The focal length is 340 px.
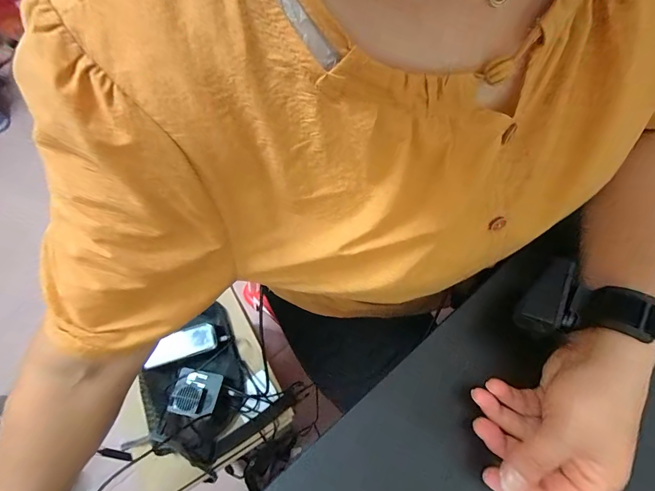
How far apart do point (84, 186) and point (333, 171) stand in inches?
5.33

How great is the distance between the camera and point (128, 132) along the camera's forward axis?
0.501 ft

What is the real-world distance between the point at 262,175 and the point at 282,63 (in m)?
0.06

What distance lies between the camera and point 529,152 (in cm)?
21.9

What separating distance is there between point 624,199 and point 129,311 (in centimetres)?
41.1

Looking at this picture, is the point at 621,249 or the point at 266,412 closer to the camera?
the point at 621,249

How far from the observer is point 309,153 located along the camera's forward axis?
192mm

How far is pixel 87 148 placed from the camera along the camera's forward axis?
6.05 inches

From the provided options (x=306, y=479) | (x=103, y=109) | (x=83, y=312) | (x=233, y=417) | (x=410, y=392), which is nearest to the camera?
(x=103, y=109)

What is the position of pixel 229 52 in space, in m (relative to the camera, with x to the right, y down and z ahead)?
(-0.045, -0.088, 0.152)

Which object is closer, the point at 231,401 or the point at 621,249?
the point at 621,249

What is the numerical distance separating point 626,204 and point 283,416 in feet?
1.87

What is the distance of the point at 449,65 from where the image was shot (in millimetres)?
176

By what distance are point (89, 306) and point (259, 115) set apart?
176 mm

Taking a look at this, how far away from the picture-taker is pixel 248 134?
0.18m

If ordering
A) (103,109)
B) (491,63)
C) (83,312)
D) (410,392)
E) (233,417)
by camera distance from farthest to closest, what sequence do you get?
(233,417), (410,392), (83,312), (491,63), (103,109)

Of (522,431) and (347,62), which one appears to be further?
(522,431)

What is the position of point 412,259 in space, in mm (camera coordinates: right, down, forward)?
(61, 10, 243)

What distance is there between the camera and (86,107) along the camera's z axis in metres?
0.14

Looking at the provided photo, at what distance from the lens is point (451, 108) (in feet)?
0.60

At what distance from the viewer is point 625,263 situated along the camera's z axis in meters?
0.27

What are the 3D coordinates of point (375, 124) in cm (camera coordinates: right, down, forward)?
(2.6, -6.5, 18.0)

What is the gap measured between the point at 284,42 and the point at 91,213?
14.0 cm
